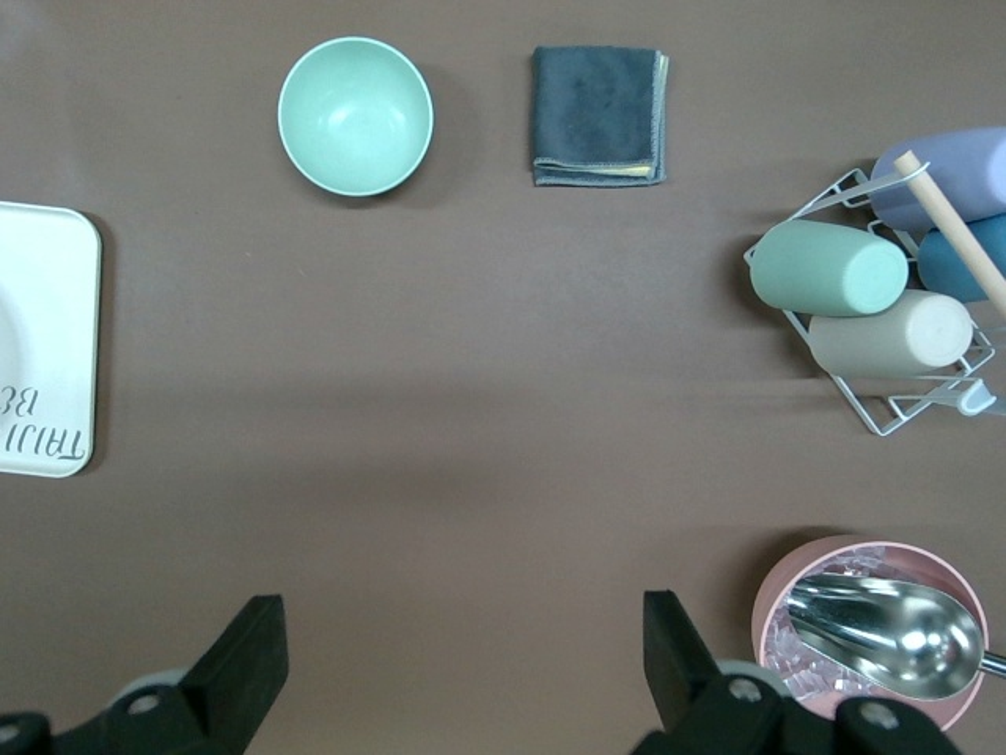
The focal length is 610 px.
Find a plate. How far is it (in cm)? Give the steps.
Position in the image: (51, 244)
Endpoints: (51, 208), (51, 475)
Size in the image = 475 - 208 = 267 px
Actual size ≈ 26.5 cm
Depth = focal length × actual size / size in the image = 610 × 26.5 / 267 = 60.5 cm
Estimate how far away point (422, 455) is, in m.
0.607
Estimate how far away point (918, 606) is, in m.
0.535
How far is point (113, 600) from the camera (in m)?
0.627
